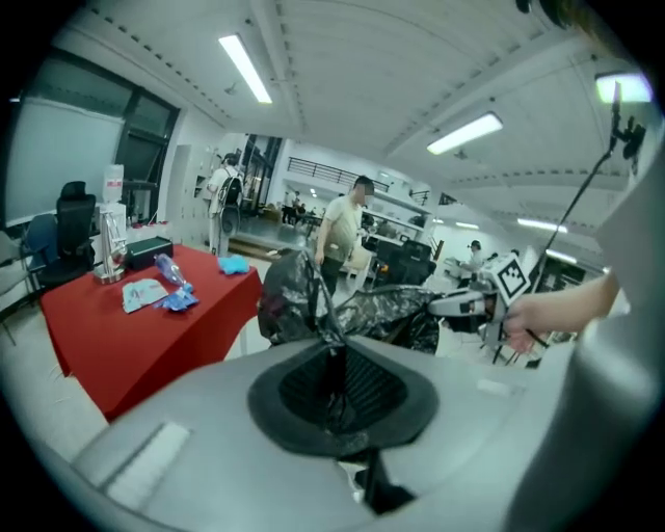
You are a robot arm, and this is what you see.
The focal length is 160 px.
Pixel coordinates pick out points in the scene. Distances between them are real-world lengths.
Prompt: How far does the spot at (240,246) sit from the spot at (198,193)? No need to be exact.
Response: 1.4 m

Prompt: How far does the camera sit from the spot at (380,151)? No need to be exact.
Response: 3.1 m

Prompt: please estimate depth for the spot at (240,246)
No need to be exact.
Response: 3.0 m

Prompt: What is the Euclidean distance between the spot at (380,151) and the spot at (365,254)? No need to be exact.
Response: 2.7 m

